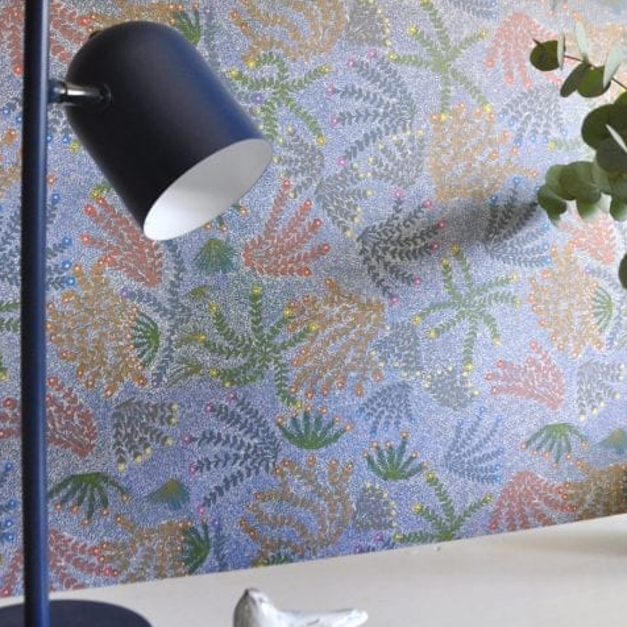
Q: Please estimate the real-world length of the lamp shade at <165, 127>, taking its longest visible dimension. Use mm.
A: 135
Q: What's the minimum gripper opening that fits around the lamp shade at <165, 127> (mm)?
A: 92
Q: Please tell me the depth of the lamp pole at <37, 268> as seen from the camera. Use mm.
A: 1146
